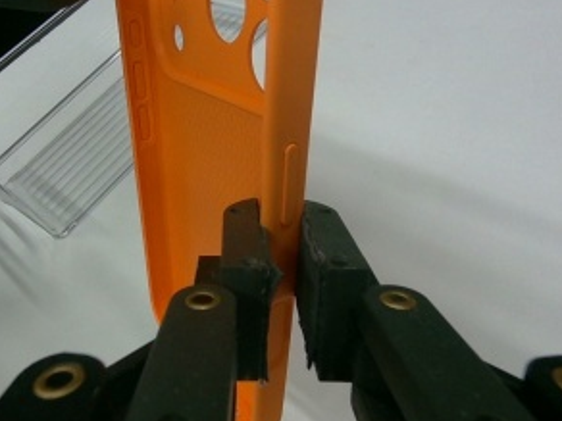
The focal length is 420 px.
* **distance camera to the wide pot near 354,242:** can't see any wide pot
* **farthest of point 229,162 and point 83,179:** point 83,179
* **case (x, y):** 210,123
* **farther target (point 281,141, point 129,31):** point 129,31
